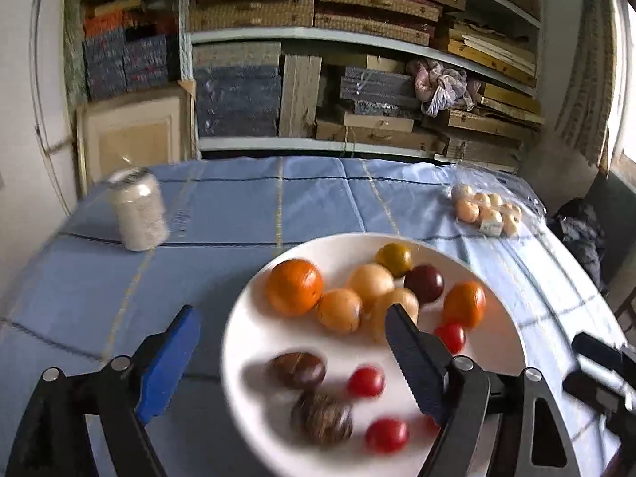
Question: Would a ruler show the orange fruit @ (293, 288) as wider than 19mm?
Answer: yes

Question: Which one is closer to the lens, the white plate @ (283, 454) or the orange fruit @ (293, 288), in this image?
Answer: the white plate

